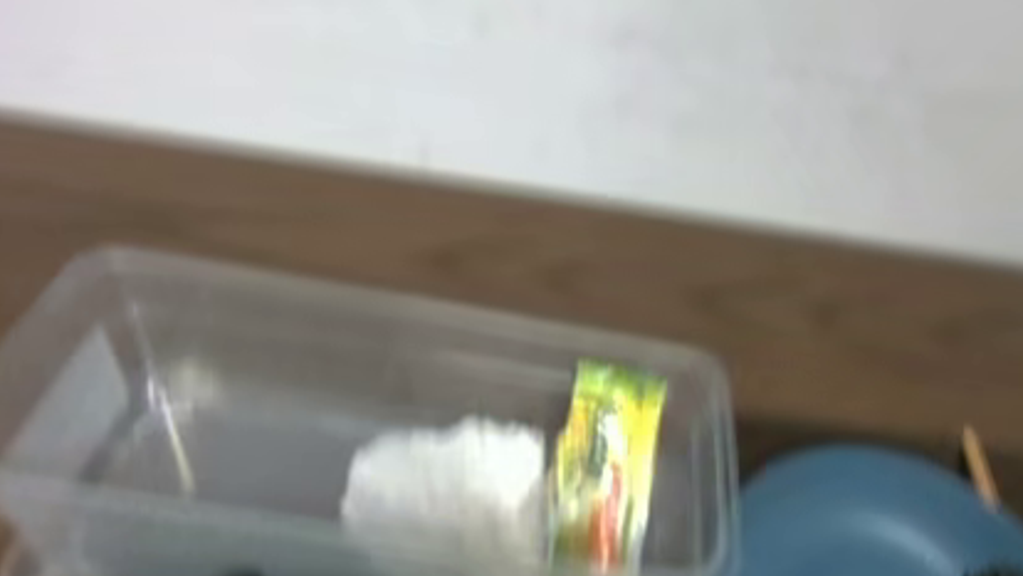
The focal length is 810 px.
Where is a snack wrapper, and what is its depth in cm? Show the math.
Location: (609, 463)
Opposite edges: (555, 459), (653, 474)
Size in pixels = sqrt((653 - 555)**2 + (474 - 459)**2) = 99 px
Actual size ~ 4.9 cm
Depth = focal length * actual size / size in pixels = 810 * 4.9 / 99 = 40.1 cm
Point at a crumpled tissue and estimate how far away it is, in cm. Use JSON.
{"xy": [448, 488], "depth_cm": 41.6}
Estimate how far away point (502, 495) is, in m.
0.42
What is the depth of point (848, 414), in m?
0.54
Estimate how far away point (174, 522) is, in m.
0.30
